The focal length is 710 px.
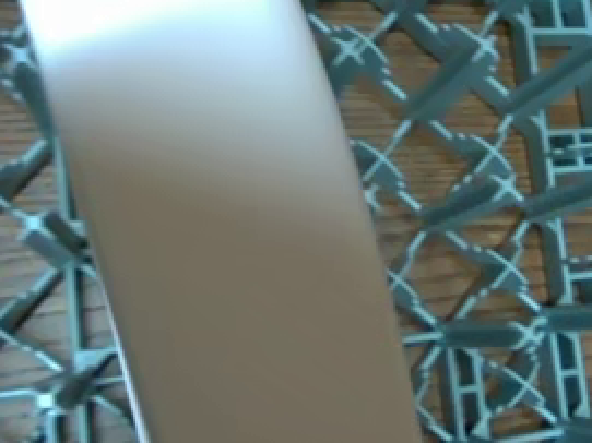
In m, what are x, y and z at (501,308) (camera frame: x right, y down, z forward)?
(0.097, 0.041, 0.323)

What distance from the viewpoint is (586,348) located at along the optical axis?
338mm

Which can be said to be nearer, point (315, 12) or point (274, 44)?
point (274, 44)

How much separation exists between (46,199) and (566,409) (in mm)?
246

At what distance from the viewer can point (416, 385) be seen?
0.305m

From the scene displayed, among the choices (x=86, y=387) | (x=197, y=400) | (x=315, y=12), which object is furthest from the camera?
(x=315, y=12)

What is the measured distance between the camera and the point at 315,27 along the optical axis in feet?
1.075

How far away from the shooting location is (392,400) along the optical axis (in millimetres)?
60

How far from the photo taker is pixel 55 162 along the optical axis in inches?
11.86

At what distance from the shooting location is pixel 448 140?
328 mm

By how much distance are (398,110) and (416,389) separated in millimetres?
129

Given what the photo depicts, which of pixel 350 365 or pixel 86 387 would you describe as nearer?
pixel 350 365

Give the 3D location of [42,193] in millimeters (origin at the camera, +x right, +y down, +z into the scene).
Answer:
(-102, -11, 301)

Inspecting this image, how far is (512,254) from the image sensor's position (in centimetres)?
31.6

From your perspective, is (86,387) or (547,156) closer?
(86,387)

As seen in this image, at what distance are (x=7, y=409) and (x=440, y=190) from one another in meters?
0.206

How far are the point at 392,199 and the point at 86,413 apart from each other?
0.518 ft

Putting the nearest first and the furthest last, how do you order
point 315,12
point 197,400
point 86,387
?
point 197,400 → point 86,387 → point 315,12

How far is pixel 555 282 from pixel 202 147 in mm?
304

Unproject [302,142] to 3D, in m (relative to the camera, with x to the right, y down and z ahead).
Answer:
(0.001, -0.007, 0.060)

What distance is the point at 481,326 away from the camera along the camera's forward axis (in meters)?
0.275

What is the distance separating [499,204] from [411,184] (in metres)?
0.080

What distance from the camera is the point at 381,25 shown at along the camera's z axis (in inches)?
12.89
